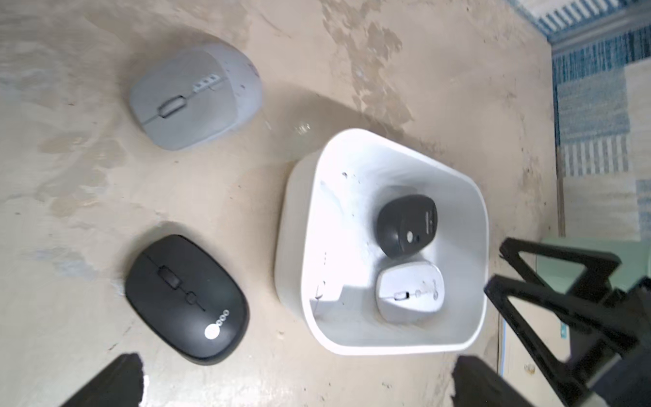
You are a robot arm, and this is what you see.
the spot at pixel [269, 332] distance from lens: 28 cm
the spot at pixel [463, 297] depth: 39 cm
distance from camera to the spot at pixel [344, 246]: 33 cm
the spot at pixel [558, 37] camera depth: 69 cm
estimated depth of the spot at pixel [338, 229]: 33 cm
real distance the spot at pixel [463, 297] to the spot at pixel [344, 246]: 16 cm
